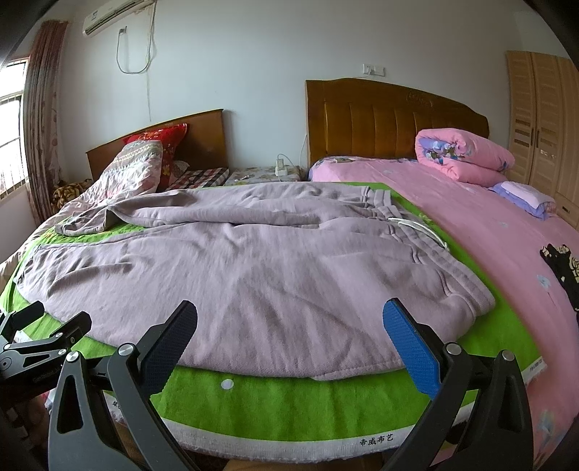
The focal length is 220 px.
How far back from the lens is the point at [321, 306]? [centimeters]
About 20.6 centimeters.
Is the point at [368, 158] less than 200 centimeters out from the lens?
Yes.
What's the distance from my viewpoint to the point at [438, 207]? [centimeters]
About 65.8 centimeters.
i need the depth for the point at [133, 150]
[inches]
About 45.0 inches.
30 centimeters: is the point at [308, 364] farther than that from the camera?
No.
